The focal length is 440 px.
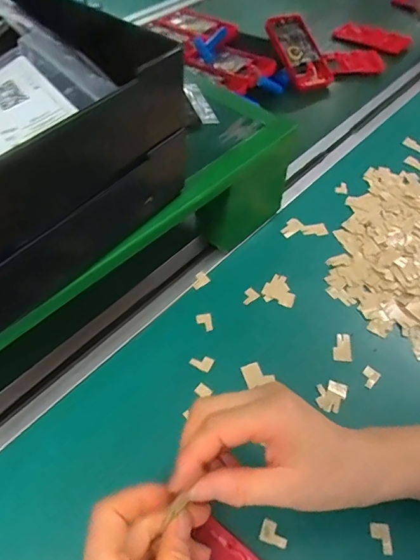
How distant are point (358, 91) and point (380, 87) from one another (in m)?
0.045

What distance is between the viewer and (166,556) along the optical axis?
221mm

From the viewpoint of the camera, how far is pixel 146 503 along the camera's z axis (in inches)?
9.12

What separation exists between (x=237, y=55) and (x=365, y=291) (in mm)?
422

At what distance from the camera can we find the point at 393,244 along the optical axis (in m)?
0.455

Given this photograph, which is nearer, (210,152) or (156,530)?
(156,530)

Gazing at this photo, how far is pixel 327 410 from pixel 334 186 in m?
0.271

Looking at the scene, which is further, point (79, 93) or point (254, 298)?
point (254, 298)

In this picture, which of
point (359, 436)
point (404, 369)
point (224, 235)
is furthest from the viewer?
point (224, 235)

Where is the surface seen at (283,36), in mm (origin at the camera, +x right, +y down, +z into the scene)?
(109, -362, 653)

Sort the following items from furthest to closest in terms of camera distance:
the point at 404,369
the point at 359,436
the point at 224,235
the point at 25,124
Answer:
the point at 224,235
the point at 404,369
the point at 359,436
the point at 25,124

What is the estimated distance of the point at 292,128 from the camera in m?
0.393

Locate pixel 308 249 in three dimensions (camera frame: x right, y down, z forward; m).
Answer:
(0.102, -0.032, 0.457)

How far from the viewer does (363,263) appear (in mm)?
441

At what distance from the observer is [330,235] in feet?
1.536

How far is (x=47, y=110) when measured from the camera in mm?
237

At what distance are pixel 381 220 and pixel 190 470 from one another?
0.355 m

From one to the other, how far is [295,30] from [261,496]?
0.653 m

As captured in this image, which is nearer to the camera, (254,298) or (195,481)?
(195,481)

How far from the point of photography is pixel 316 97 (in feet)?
2.142

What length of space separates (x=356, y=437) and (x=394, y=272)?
215 millimetres

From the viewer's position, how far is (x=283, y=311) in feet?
1.359

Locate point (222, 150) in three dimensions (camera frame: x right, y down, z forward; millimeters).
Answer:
(11, -114, 389)
